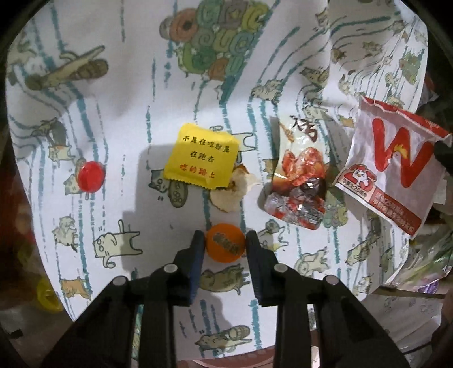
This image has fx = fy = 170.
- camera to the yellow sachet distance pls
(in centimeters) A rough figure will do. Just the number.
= 15
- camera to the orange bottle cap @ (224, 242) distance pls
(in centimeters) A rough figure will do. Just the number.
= 12
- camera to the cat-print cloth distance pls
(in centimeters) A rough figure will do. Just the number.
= 10
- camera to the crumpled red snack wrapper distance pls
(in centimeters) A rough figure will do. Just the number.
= 16
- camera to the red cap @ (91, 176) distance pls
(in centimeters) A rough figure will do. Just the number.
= 13
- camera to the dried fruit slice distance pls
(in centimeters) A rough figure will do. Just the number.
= 15
